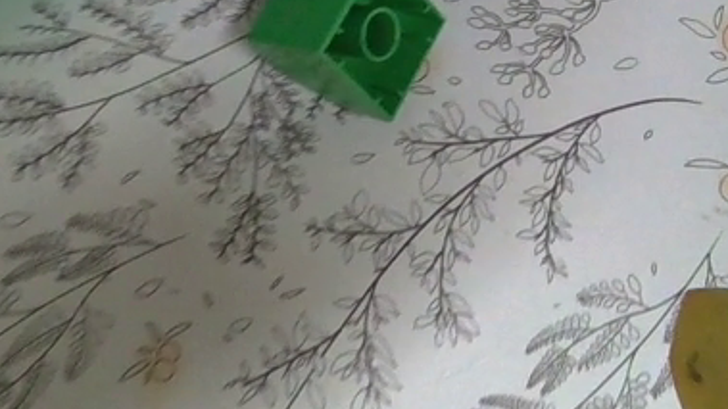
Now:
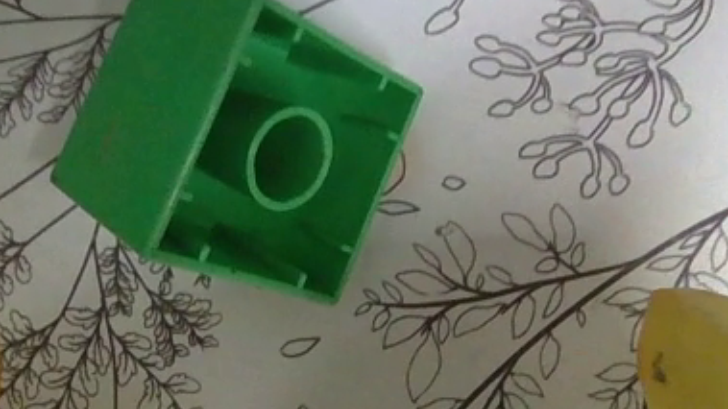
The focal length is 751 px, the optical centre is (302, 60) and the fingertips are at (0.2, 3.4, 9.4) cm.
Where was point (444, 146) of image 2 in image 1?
[450, 60]
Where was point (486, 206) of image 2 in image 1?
[471, 95]
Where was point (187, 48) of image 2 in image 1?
out of view
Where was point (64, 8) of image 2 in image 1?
out of view
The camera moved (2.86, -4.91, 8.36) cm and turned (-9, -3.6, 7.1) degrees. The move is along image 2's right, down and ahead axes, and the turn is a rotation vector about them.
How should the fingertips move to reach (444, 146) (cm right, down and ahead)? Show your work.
Same point in image 1: (450, 60)
Lens distortion: small
With the camera's turn undone = (450, 60) rotated by (9, 3.6, -7.1) degrees = (494, -82)
Disparity in y = -82 - 146 = -228 px
Pixels from centre = -82 - 60 = -142 px
Depth = (focal length × move down - pixels from centre × move ahead) / disparity = (751 × (-4.91) - (-142) × 8.36) / (-228) = (-3687.41 - (-1187.12)) / (-228) = -2500.29 / (-228) = 11.0 cm
Right of the camera = (x - centre x) × depth / focal length = (444 - 302) × 11.0 / 751 = 2.1 cm
Down from the camera = (y - centre y) × depth / focal length = (146 - 60) × 11.0 / 751 = 1.3 cm
Offset = (right, down, depth) - fingertips = (2.1, 1.3, 11.0) - (0.2, 3.4, 9.4) = (1.9, -2.1, 1.6) cm
Between the fingers? no
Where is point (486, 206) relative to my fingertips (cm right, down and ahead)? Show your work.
Same point in image 1: (471, 95)
Lens distortion: small
With the camera's turn undone = (471, 95) rotated by (9, 3.6, -7.1) degrees = (518, -48)
Disparity in y = -48 - 206 = -254 px
Pixels from centre = -48 - 60 = -108 px
Depth = (focal length × move down - pixels from centre × move ahead) / disparity = (751 × (-4.91) - (-108) × 8.36) / (-254) = (-3687.41 - (-902.88)) / (-254) = -2784.53 / (-254) = 11.0 cm
Right of the camera = (x - centre x) × depth / focal length = (486 - 302) × 11.0 / 751 = 2.7 cm
Down from the camera = (y - centre y) × depth / focal length = (206 - 60) × 11.0 / 751 = 2.1 cm
Offset = (right, down, depth) - fingertips = (2.7, 2.1, 11.0) - (0.2, 3.4, 9.4) = (2.5, -1.3, 1.6) cm
Between the fingers? no
